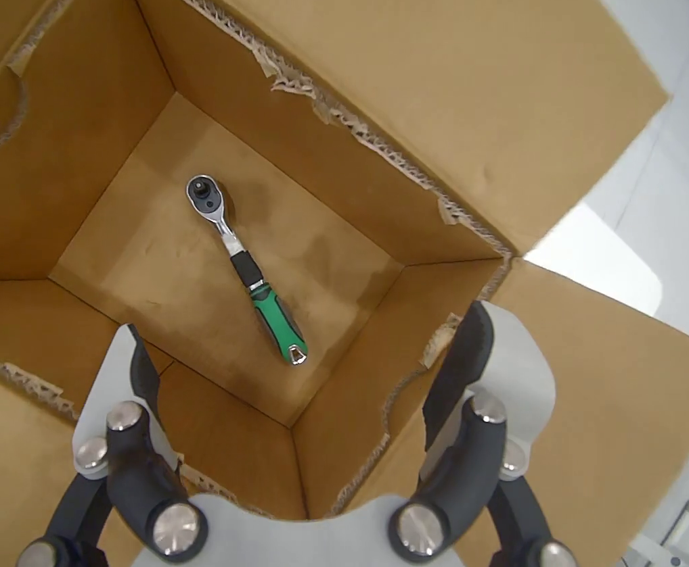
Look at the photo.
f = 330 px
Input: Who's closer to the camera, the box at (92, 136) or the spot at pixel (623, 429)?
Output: The spot at pixel (623, 429)
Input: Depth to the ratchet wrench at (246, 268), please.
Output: Around 0.307 m
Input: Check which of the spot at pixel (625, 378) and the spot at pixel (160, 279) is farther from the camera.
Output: The spot at pixel (160, 279)
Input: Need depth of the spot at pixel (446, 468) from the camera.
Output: Around 0.070 m
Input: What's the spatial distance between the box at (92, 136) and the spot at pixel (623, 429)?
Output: Around 0.388 m
